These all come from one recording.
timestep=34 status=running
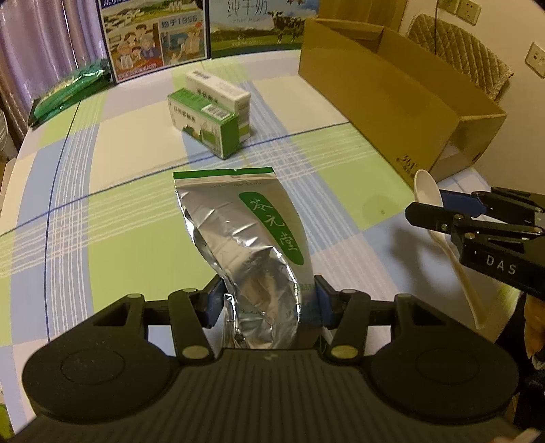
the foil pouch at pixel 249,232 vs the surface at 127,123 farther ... the surface at 127,123
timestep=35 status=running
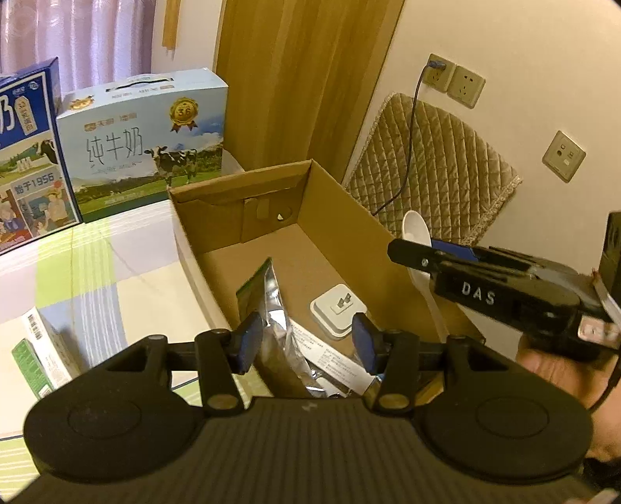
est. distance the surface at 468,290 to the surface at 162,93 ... 43 centimetres
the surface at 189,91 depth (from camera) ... 36 centimetres
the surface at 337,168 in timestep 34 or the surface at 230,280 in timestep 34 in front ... the surface at 230,280 in timestep 34
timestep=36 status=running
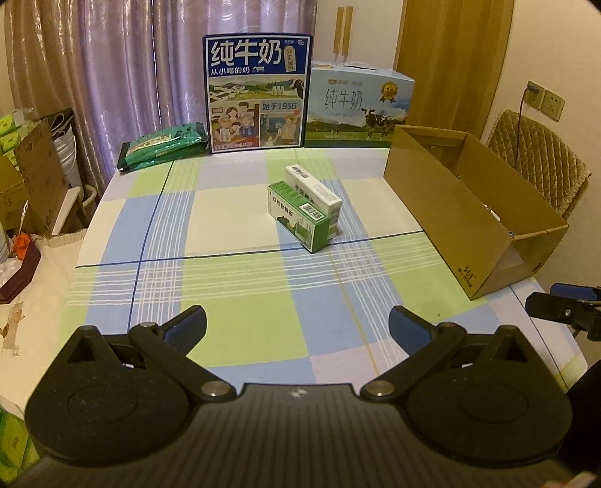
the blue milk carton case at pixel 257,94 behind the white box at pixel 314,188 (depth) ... 12 centimetres
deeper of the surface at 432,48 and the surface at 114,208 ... the surface at 432,48
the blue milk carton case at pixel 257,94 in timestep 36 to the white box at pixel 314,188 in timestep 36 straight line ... 29 centimetres
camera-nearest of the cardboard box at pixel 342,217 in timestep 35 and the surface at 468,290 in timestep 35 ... the surface at 468,290 in timestep 35
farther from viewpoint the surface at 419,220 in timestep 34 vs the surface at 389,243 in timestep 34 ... the surface at 389,243 in timestep 34
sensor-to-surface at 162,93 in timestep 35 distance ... 33 centimetres
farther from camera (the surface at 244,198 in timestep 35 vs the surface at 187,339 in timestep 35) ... the surface at 244,198 in timestep 35
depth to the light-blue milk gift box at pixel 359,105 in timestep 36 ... 60 centimetres
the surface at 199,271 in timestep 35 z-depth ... 25 centimetres
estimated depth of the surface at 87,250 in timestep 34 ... 23 centimetres
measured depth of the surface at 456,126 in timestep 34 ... 21 centimetres
